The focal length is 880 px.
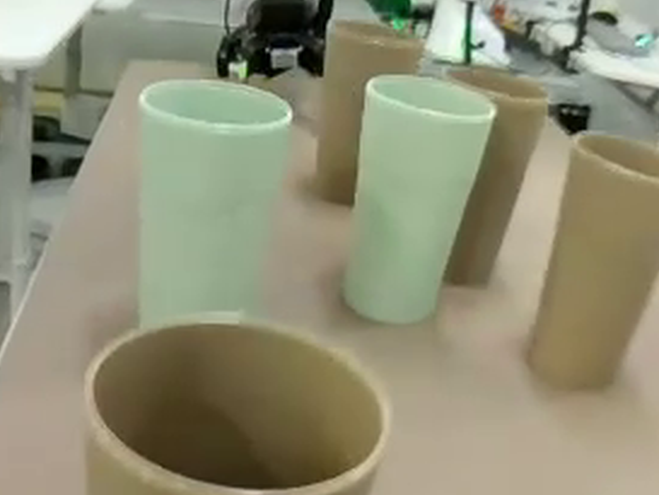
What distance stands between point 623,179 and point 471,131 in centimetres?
10.1

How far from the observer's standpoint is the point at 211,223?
479mm

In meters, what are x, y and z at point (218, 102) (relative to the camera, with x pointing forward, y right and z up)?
(0.522, -0.065, 0.088)

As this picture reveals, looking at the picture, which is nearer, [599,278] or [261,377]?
[261,377]

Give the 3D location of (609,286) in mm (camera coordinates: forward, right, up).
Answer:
(543, 180, -23)

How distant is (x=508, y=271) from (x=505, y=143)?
13.7 cm

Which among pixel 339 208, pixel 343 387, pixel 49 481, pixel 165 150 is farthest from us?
pixel 339 208

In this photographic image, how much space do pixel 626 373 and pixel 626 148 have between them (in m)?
0.161

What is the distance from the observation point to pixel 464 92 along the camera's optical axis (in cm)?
60.8

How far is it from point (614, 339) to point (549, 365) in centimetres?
4.9

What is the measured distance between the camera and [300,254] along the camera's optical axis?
698 mm

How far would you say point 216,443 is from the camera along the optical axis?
0.280 metres

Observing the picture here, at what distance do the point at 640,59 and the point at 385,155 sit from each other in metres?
2.173

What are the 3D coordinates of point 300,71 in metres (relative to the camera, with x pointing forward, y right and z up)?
(1.179, -0.035, 0.239)

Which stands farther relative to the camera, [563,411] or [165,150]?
[563,411]

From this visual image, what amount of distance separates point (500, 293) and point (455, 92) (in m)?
0.173

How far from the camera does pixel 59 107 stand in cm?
297.6

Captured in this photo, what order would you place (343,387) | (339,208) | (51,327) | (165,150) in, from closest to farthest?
(343,387) < (165,150) < (51,327) < (339,208)

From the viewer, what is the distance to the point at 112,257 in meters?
0.640

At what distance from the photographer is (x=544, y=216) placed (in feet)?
2.841

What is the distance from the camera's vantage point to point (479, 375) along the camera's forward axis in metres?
0.580

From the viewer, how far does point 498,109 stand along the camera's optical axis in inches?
24.61

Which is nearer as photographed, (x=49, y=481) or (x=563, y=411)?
(x=49, y=481)
